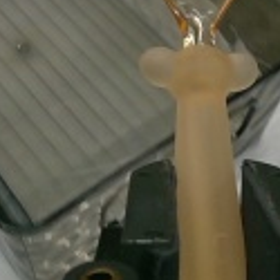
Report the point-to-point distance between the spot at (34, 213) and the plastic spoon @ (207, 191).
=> Looks like 16.0 cm.
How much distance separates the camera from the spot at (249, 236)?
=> Estimated at 8.6 cm.
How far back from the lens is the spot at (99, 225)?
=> It's 18.7 cm away.
